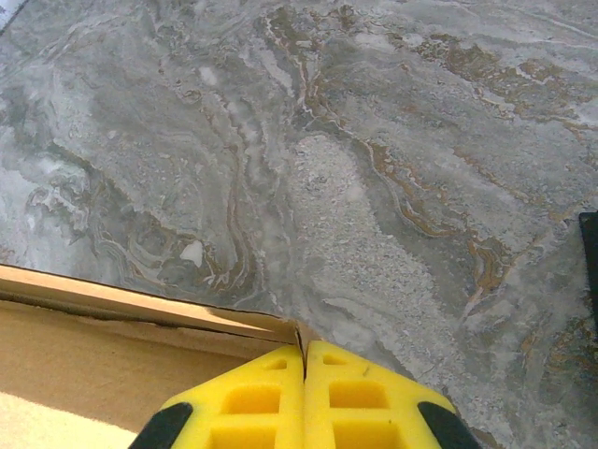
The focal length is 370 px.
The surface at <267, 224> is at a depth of 26.2 cm.
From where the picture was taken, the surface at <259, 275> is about 24.9 cm away.
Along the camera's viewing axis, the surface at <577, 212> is 19.8 cm out.
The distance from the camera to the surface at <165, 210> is 30.0 cm.
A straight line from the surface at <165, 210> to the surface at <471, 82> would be 25.0 cm long.
